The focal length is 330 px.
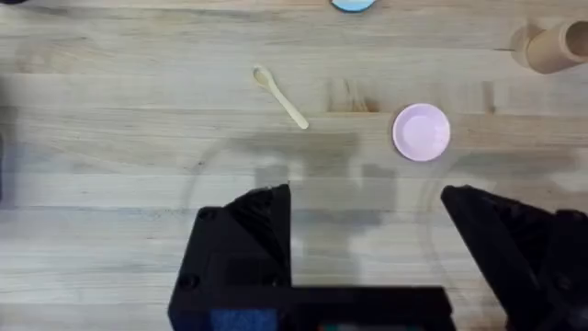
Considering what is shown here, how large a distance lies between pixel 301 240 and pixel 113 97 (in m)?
0.326

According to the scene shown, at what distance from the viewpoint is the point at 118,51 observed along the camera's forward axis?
1.500ft

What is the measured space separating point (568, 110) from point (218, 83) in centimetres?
49.3

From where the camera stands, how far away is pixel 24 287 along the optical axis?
46.0cm

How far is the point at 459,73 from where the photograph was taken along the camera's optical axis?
0.468 metres

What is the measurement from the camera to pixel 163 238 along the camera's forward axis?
0.465m

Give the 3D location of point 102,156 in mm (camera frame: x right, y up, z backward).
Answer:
(-260, 17, -460)

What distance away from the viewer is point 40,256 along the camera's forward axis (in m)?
0.460

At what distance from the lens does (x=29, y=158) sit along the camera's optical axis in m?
0.457

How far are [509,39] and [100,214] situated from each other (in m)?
0.619

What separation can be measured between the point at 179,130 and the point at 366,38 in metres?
0.288

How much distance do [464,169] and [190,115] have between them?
390 mm

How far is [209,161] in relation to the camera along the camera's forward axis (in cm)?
46.4

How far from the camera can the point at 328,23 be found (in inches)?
18.20

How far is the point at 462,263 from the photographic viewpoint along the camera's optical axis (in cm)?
47.5

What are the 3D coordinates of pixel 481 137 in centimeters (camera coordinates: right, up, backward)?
(26.8, 4.4, -47.1)

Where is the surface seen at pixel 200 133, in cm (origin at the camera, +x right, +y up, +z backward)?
(-12.5, 4.8, -46.2)

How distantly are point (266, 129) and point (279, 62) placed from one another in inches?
3.71
